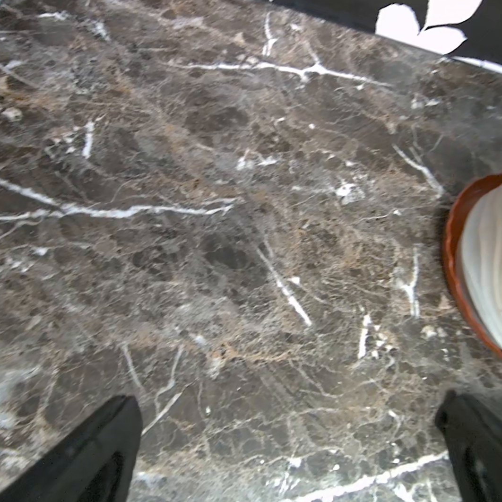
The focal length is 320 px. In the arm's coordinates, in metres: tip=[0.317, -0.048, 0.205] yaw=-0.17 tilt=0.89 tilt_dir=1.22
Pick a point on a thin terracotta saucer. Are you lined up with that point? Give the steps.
Thin terracotta saucer: at (457, 289)
Where the gripper would land if it went straight down: (240, 385)
Gap right in the picture ≈ 0.212 m
Gap up in the picture ≈ 0.081 m
Picture right, in the arm's axes = (cos(yaw), sin(yaw)) = (cos(-0.17), sin(-0.17)) = (0.986, -0.169)
Picture up, in the arm's axes = (-sin(yaw), cos(yaw)) = (0.169, 0.986)
Move = gap right * picture right + gap up * picture up = 0.212 * (0.986, -0.169) + 0.081 * (0.169, 0.986) = (0.223, 0.044) m
Goal = tip + move = (0.317, -0.048) + (0.223, 0.044) = (0.540, -0.004) m
Length of the move = sqrt(0.223^2 + 0.044^2) = 0.227 m
Lined up (within 0.02 m)? 0.227 >= 0.02, so no
